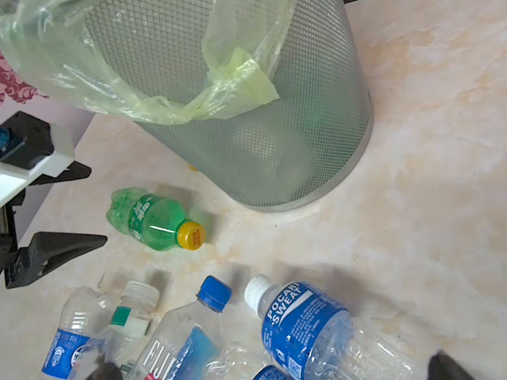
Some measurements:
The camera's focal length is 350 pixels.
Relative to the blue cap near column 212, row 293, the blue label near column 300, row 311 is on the right in the image.
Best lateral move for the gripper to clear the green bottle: right.
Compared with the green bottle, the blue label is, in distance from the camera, closer.
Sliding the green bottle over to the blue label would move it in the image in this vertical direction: down.
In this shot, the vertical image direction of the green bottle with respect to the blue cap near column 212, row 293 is up.
